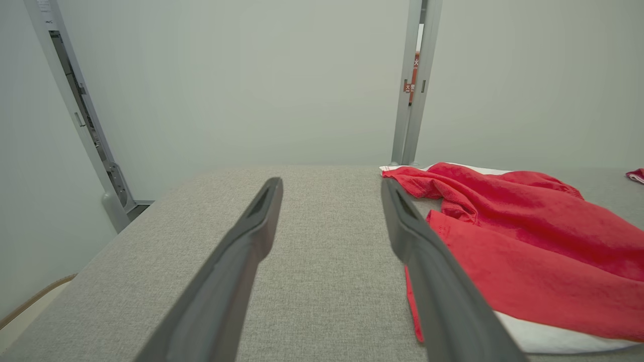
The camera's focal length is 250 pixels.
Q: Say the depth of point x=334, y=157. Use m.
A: Approx. 0.82 meters.
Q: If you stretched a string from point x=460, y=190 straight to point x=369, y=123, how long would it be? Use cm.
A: Approx. 46 centimeters.
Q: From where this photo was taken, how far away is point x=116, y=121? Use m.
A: Approx. 0.79 meters.
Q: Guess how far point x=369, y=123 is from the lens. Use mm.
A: Approx. 763 millimeters.
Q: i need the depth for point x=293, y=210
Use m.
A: Approx. 0.36 meters.
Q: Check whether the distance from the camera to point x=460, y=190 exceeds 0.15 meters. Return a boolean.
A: True
